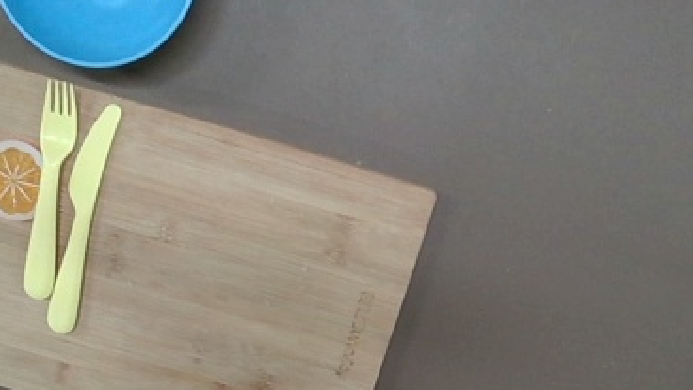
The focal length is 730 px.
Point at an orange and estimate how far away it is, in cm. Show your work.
Location: (8, 170)
Edge pixels: (8, 140), (8, 217)
Size in the image = 217 - 140 = 77 px
Physical size ≈ 5.6 cm
Distance = focal length * physical size / size in the image = 730 * 5.6 / 77 = 53.1 cm
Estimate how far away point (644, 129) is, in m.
0.51
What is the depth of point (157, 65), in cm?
52.1
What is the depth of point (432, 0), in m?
0.50
